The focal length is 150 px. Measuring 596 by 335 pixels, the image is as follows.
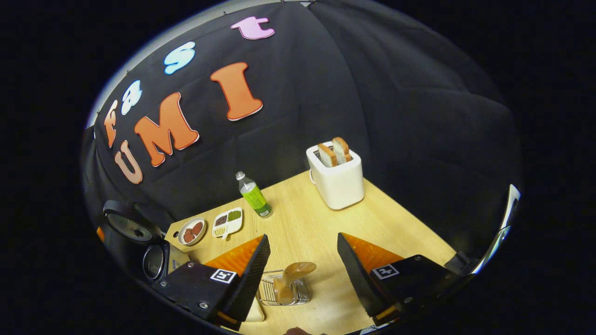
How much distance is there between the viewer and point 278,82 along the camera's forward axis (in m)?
0.53

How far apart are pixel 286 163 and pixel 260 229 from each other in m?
0.38

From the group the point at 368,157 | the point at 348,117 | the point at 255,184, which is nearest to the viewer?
the point at 255,184

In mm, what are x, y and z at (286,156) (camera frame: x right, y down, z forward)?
(-60, -77, 706)

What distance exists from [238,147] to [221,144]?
0.09m

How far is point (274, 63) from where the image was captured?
478mm

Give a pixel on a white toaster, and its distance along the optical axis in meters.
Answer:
[335, 179], 0.369 meters

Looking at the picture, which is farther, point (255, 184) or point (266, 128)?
point (266, 128)

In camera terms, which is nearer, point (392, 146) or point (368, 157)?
point (392, 146)

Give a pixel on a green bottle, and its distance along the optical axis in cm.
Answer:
[253, 196], 46.4 cm

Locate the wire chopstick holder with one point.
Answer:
(283, 293)

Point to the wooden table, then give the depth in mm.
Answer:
(316, 223), 419 mm

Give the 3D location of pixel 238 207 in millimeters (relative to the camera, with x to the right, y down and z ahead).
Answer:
(-270, 189, 606)

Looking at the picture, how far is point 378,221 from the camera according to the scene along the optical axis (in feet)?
1.11

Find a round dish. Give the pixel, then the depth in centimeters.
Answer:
[192,231], 53.1 centimeters

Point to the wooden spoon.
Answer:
[294, 274]

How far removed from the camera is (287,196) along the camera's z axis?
595mm

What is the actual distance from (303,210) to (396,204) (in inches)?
12.09

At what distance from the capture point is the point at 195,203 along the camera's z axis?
69.5cm

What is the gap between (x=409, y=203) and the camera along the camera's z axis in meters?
0.67

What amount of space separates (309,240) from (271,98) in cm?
61.9

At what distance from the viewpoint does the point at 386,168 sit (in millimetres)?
736

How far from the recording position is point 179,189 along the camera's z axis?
2.059 ft
